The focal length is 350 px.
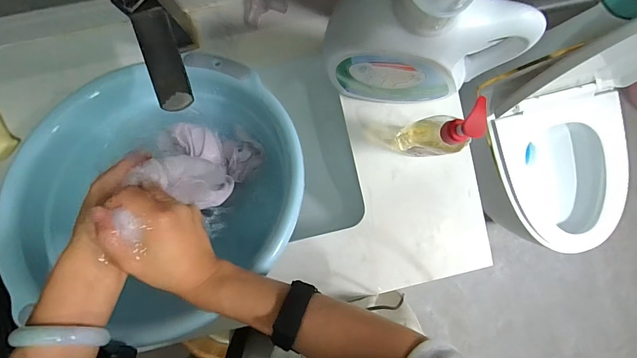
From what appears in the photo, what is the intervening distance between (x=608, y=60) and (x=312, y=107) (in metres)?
0.850

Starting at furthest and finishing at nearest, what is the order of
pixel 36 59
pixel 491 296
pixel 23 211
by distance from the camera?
pixel 491 296
pixel 36 59
pixel 23 211

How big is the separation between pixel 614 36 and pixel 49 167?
91.8cm

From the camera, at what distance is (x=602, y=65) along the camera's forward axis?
0.927 meters

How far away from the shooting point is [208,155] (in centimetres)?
53.1

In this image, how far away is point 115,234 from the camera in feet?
0.996

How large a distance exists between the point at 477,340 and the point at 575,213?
72.5 cm

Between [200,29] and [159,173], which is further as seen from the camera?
[200,29]

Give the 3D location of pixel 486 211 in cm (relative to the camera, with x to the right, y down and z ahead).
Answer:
(58.9, 11.4, 118.3)

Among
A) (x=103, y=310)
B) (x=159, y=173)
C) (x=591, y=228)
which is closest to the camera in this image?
(x=103, y=310)

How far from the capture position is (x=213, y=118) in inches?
21.68

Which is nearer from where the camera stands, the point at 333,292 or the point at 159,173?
the point at 159,173

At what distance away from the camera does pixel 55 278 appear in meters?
0.303

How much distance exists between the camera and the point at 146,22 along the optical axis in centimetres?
40.5

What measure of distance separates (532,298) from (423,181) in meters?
1.267

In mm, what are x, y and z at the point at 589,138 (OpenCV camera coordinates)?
(820, -122, 1022)

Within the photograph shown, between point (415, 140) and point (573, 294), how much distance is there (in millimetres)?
1620

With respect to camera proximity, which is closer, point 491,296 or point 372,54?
point 372,54

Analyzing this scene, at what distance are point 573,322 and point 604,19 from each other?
1402mm

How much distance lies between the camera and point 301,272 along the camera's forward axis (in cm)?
52.8

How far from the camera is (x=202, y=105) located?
21.58 inches

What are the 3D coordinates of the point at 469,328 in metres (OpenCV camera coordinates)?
(0.656, 0.649, 1.459)

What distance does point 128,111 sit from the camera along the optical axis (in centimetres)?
54.0
